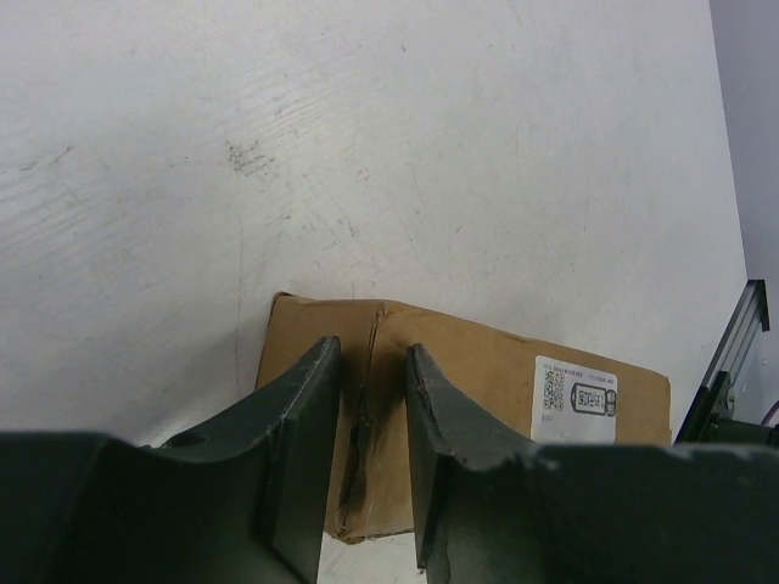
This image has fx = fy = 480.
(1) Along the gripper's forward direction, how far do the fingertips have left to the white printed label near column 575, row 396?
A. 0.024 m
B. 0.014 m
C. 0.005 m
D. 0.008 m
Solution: A. 0.024 m
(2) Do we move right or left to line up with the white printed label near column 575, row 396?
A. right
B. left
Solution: A. right
